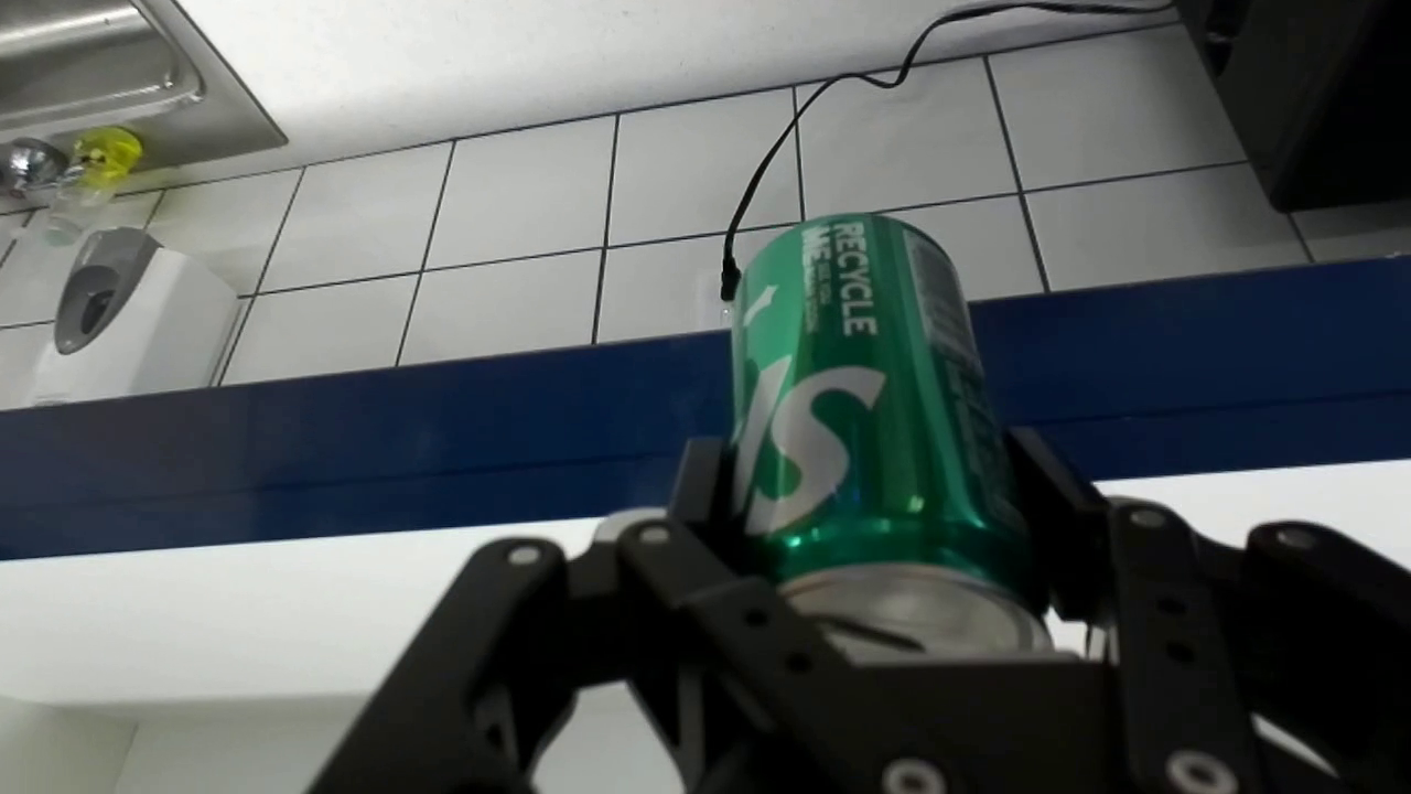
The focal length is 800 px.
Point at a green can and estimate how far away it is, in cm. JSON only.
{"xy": [874, 478], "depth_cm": 13.2}
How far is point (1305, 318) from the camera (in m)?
0.263
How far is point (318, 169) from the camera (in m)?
0.988
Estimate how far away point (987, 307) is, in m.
0.289
